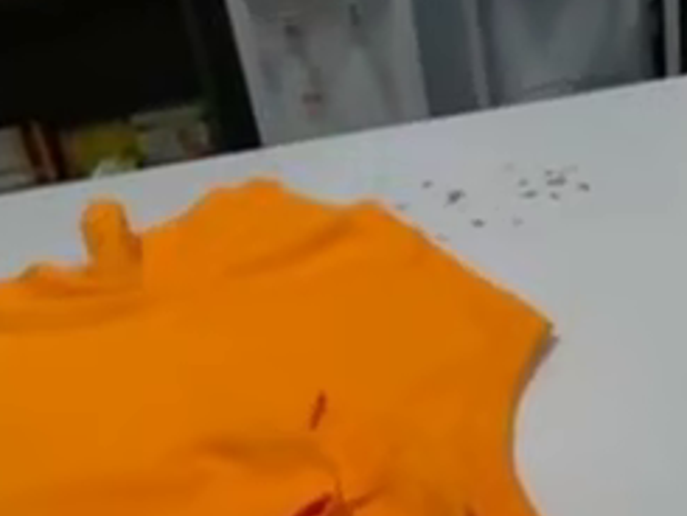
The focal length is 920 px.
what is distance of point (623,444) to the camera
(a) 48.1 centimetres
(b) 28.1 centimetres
(b) 28.1 centimetres

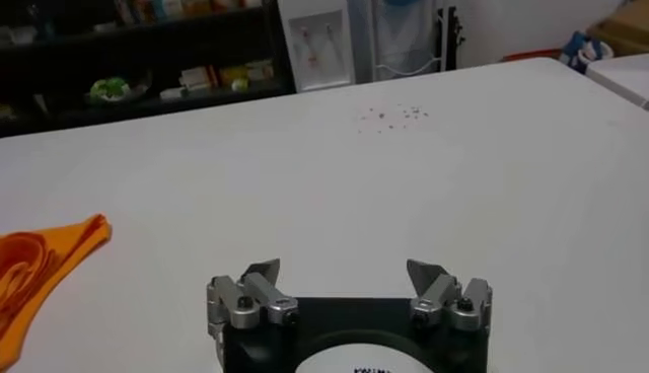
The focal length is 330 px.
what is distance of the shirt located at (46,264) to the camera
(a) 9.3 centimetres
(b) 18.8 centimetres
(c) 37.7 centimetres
(c) 37.7 centimetres

